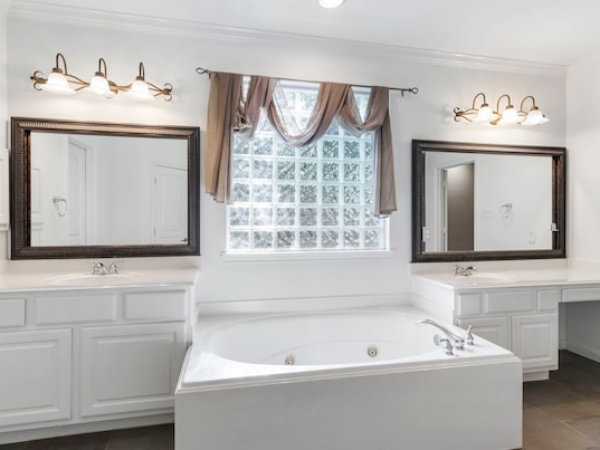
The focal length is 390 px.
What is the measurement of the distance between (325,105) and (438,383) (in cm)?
192

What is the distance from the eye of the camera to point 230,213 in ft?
9.18

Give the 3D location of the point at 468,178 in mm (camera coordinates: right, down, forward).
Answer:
(1384, -386, 3202)

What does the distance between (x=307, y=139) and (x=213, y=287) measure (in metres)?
1.25

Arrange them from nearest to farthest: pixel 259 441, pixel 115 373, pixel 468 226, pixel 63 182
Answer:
pixel 259 441 < pixel 115 373 < pixel 63 182 < pixel 468 226

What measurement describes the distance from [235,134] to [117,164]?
0.81m

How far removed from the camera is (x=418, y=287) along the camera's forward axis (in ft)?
9.79

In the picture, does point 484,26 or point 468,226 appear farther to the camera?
point 468,226

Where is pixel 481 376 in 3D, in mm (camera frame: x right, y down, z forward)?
(895, 752, 1935)

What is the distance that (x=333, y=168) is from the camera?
9.82 ft

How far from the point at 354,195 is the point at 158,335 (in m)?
1.74

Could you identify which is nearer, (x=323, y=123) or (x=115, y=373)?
(x=115, y=373)

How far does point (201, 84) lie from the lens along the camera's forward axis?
2658 mm

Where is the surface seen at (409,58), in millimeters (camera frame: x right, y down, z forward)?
(846, -1289, 3006)

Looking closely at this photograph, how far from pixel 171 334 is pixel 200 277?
1.95ft

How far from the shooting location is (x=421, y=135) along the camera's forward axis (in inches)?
120

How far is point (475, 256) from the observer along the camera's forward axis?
3193 millimetres

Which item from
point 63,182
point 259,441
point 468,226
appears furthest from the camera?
point 468,226

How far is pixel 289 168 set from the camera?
2910mm

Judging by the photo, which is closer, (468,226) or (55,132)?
(55,132)

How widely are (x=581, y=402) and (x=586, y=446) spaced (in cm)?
58

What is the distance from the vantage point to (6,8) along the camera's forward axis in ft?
7.62

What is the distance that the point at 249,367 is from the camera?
5.93 feet
